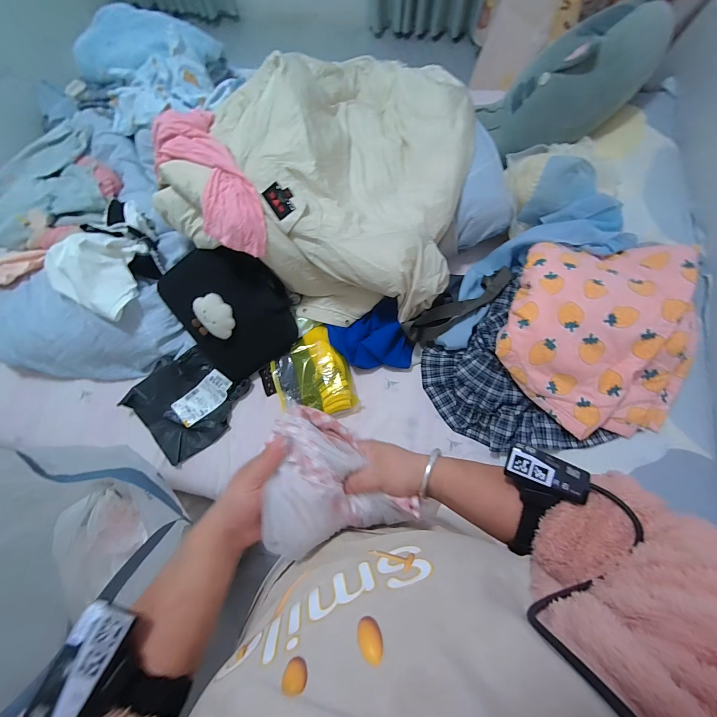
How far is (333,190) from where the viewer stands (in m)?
0.691

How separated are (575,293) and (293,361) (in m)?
0.649

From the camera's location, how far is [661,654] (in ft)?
0.493

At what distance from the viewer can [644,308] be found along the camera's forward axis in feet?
1.991

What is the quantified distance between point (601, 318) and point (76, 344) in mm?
1165

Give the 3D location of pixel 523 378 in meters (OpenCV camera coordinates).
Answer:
(0.358, 0.043, 0.681)

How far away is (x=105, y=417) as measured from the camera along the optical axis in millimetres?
829

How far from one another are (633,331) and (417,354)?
443 millimetres

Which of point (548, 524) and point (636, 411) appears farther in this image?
point (636, 411)

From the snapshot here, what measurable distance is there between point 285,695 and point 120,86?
1.461m

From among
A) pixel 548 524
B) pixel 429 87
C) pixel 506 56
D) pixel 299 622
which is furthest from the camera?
pixel 506 56

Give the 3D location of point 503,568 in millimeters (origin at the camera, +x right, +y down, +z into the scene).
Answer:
(110, 159, 238)

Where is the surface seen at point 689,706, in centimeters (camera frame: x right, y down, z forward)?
(13.1, 13.8, 12.4)

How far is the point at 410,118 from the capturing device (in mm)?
787

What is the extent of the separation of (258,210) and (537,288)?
604 millimetres

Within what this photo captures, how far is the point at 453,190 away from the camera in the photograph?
0.725 meters

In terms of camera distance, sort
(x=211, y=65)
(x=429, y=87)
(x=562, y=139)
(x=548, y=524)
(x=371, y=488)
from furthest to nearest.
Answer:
(x=211, y=65), (x=562, y=139), (x=429, y=87), (x=371, y=488), (x=548, y=524)

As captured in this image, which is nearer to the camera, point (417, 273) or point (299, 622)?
point (299, 622)

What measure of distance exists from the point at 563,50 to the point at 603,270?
0.595 meters

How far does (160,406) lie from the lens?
784 millimetres

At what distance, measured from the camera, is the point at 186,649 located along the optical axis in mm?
260

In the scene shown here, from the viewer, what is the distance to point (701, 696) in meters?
0.130

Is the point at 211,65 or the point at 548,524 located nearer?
the point at 548,524
